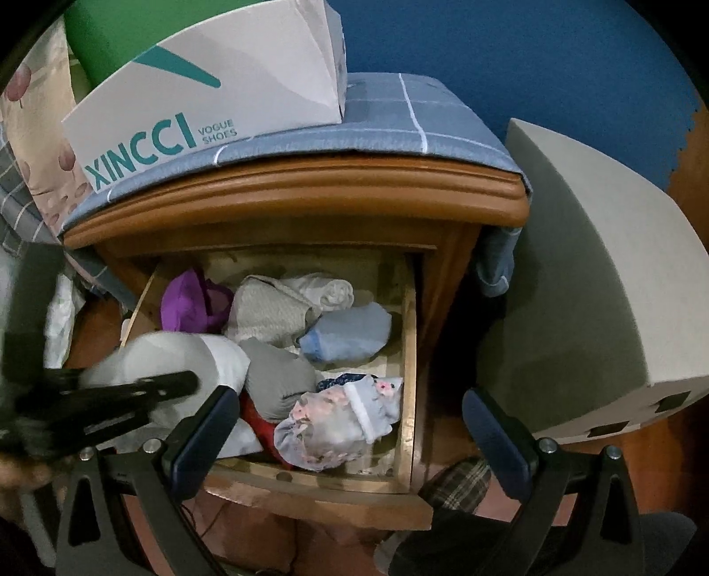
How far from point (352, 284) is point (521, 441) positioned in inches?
12.39

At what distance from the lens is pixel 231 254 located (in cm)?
41.0

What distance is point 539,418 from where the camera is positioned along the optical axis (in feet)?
0.720

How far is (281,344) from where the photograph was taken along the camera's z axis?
0.971 ft

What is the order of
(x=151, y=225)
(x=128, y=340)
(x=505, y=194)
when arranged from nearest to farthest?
(x=505, y=194) → (x=151, y=225) → (x=128, y=340)

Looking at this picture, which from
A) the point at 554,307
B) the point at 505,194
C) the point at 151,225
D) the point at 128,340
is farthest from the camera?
the point at 128,340

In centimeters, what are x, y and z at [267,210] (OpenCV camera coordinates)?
(-5.0, -5.8, 15.1)

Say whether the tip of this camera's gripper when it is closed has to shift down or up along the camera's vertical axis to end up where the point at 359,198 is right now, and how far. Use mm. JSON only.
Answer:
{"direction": "up", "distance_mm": 96}

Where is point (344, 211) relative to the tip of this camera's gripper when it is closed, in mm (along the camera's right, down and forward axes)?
(-5, -90, 18)

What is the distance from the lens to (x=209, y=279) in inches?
14.68

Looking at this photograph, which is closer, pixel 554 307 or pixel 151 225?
pixel 151 225

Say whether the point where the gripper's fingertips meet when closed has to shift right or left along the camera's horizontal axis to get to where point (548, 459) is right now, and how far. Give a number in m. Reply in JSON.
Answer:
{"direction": "right", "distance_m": 0.056}

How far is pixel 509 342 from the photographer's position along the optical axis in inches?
12.80

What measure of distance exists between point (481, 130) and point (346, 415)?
24.4cm

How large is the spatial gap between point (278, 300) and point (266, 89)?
210 millimetres

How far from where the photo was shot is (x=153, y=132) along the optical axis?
0.157 meters

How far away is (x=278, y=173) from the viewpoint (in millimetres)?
141

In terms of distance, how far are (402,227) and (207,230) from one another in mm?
163

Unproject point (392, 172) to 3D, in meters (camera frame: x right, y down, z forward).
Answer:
(0.022, -0.073, 0.134)

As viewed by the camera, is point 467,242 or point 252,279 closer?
point 467,242

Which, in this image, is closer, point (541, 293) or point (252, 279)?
point (541, 293)

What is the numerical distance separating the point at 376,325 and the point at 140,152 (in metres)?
0.304

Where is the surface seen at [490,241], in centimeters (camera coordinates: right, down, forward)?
(11.5, -5.4, 20.2)

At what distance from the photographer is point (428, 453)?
0.468 m

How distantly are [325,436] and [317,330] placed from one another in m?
0.120

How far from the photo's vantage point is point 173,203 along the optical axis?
0.156 m

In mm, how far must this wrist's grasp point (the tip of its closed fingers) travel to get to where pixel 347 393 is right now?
75
